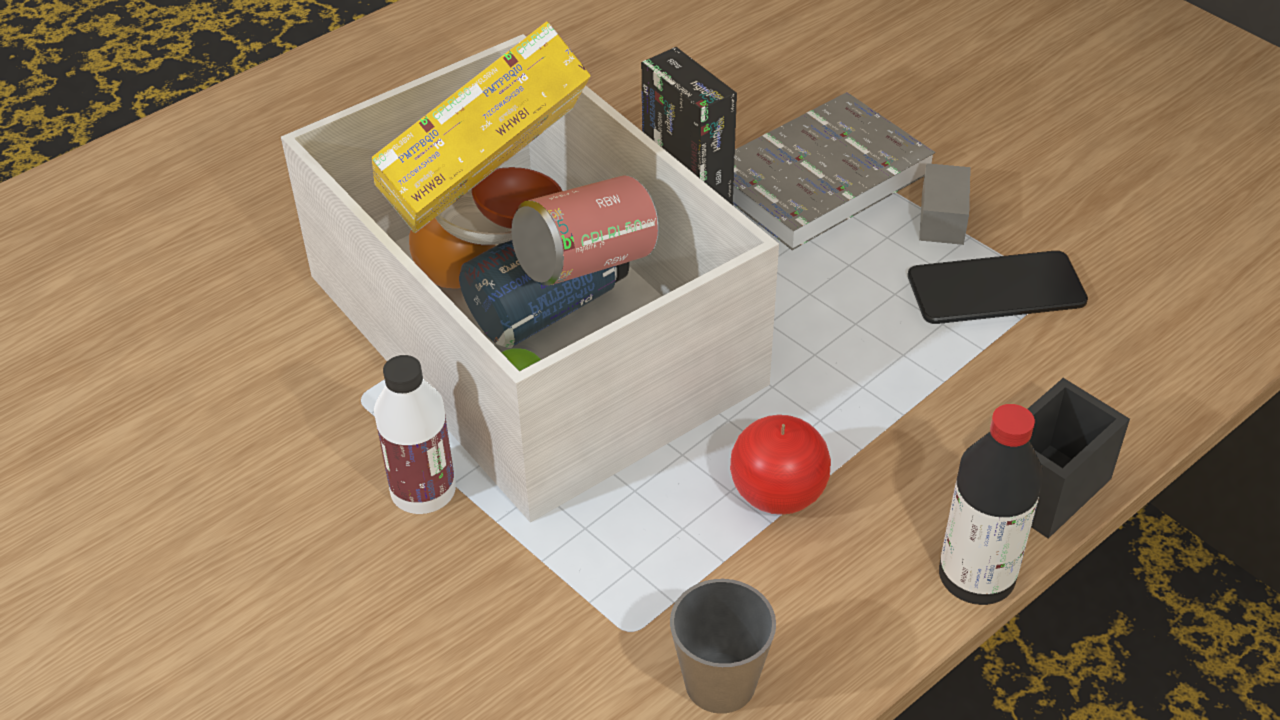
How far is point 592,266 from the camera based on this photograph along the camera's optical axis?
1.35 metres

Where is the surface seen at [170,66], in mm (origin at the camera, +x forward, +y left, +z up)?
(3119, 925, 578)

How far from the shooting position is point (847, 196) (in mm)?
1569

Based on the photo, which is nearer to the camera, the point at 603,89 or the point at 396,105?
the point at 396,105

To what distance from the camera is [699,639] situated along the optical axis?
1.21 m

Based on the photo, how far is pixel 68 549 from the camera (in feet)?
4.29

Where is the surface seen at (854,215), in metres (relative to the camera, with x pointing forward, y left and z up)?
(1.587, -0.215, 0.145)

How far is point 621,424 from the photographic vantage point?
1319 millimetres

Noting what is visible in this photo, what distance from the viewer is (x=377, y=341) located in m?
1.45

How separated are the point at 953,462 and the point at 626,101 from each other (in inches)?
23.28

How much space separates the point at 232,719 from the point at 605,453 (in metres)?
0.36

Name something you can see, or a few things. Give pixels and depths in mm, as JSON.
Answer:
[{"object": "bottle", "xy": [992, 510], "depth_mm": 1175}, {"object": "box", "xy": [479, 127], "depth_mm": 1277}]

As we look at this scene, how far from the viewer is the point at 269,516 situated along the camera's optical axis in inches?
52.38

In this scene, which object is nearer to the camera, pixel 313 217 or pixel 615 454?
pixel 615 454

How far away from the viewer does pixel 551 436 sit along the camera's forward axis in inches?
49.92

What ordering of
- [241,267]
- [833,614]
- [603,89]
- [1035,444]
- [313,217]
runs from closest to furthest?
[833,614]
[1035,444]
[313,217]
[241,267]
[603,89]

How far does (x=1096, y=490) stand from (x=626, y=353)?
0.42m

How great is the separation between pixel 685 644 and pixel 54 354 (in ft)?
2.21
